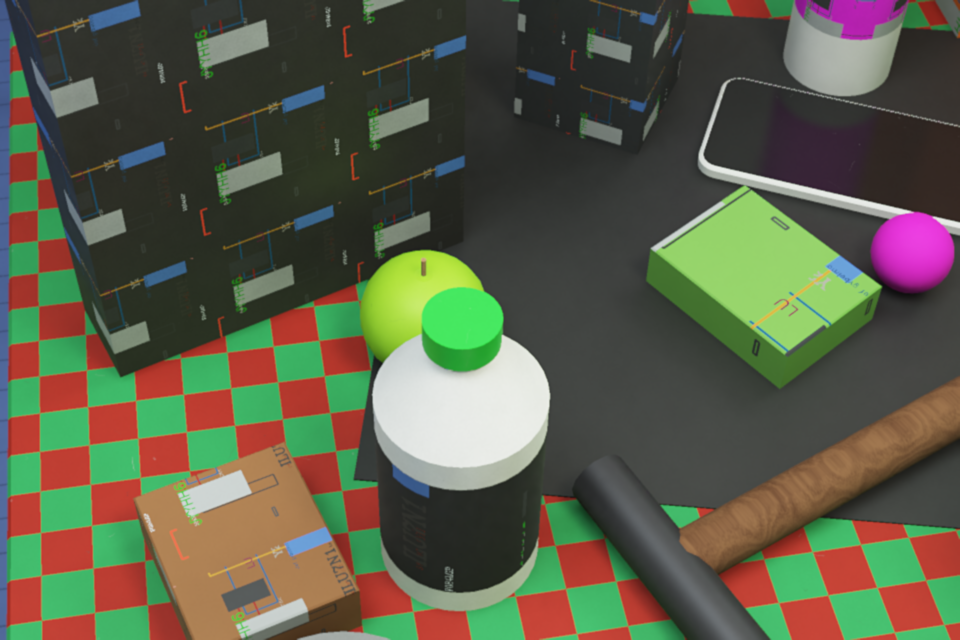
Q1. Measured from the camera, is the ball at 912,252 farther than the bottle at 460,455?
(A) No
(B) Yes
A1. (B) Yes

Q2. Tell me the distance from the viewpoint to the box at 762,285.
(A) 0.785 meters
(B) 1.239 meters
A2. (A) 0.785 meters

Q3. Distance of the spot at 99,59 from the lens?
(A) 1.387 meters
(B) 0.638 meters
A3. (B) 0.638 meters

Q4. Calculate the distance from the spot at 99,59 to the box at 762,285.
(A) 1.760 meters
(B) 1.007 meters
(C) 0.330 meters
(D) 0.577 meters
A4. (C) 0.330 meters

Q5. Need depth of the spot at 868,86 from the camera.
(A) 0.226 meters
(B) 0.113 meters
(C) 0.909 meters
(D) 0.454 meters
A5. (C) 0.909 meters

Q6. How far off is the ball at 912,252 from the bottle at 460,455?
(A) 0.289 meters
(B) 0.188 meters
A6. (A) 0.289 meters

